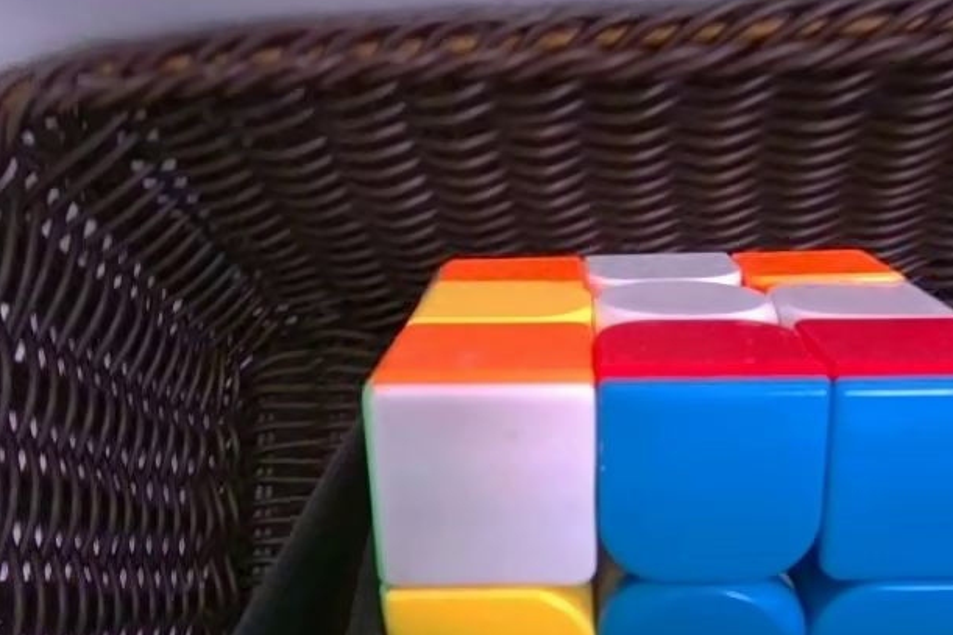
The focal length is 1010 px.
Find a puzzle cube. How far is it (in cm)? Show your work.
Pixel: (710, 386)
Edge pixels: (599, 452), (825, 452)
Size in pixels = 825 − 599 = 226 px
Actual size ≈ 2.0 cm
Distance from the camera = focal length × actual size ÷ size in pixels = 1010 × 2.0 ÷ 226 = 8.9 cm
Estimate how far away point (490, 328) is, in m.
0.103
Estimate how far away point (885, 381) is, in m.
0.088
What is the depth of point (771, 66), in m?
0.209
